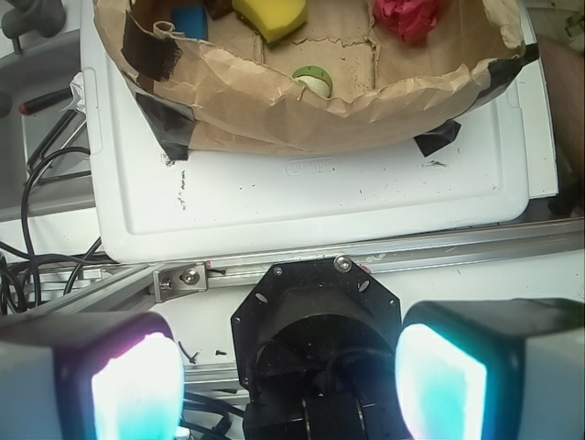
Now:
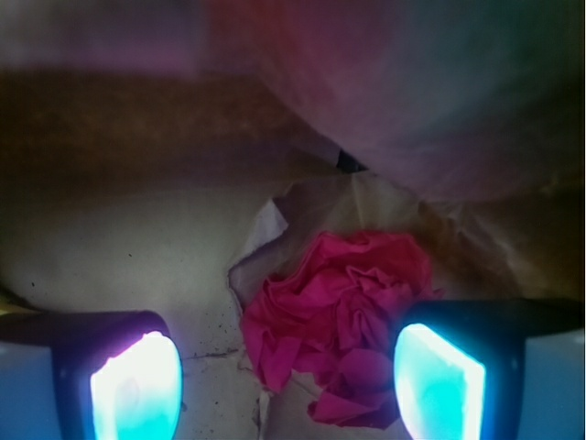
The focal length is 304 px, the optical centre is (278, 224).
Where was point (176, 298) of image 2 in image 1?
[346, 20]
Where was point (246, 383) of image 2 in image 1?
[371, 54]
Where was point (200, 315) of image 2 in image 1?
[355, 27]
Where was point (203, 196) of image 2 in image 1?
out of view
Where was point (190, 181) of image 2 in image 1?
out of view
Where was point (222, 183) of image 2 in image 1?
out of view
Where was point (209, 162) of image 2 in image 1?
out of view
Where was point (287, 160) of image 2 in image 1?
out of view
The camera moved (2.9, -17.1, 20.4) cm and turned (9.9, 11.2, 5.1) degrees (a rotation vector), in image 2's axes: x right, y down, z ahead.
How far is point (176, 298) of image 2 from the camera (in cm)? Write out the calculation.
In image 1: (346, 20)
Lens distortion: too large to triangulate
Depth by eye ≈ 10.8 cm
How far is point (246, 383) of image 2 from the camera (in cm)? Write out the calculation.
In image 1: (371, 54)
Lens distortion: small
With the camera's turn undone = (371, 54) rotated by (-9.9, -11.2, -5.1) degrees = (293, 118)
Shift in y = 118 - 383 = -265 px
Pixels from centre = 118 - 224 = -106 px
Depth = (focal length * move down - pixels from centre * move ahead) / shift = (304 * (-17.1) - (-106) * 20.4) / (-265) = (-5198.4 - (-2162.4)) / (-265) = -3036 / (-265) = 11.5 cm
